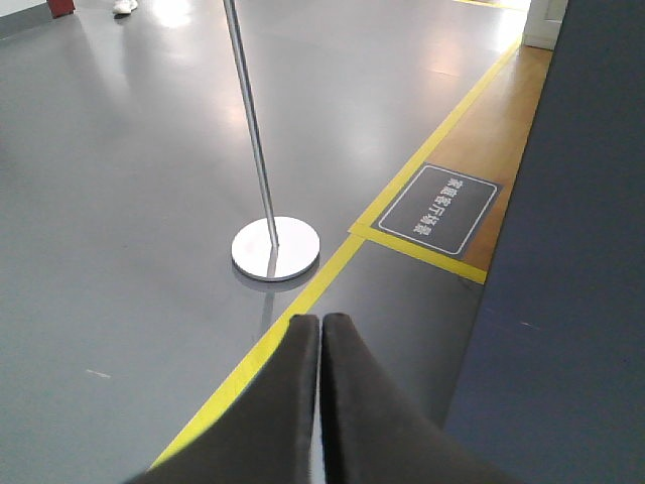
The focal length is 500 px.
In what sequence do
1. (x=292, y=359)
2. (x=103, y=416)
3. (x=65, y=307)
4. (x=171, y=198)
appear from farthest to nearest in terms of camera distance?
1. (x=171, y=198)
2. (x=65, y=307)
3. (x=103, y=416)
4. (x=292, y=359)

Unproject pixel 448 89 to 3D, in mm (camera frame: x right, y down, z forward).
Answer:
(623, -677, 2419)

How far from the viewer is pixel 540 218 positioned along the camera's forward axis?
1.780 ft

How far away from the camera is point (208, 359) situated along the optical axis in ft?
4.28

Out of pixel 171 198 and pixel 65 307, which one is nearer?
pixel 65 307

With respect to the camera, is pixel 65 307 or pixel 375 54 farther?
pixel 375 54

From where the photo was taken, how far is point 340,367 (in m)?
0.09

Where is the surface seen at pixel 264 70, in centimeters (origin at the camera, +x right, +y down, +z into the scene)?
(-30.1, -85.1, 267.1)

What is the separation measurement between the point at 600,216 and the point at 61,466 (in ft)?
3.87

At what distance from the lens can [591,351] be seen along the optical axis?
61.1 cm

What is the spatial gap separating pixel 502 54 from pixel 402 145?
3.567ft

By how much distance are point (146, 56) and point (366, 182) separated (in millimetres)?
1733

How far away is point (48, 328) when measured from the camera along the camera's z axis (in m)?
1.41

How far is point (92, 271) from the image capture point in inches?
61.82

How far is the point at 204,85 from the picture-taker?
8.364 feet

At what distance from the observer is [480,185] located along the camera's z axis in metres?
1.83

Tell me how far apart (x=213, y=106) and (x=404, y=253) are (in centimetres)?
130.4

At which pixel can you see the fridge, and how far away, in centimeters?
[564,252], 55.1 centimeters
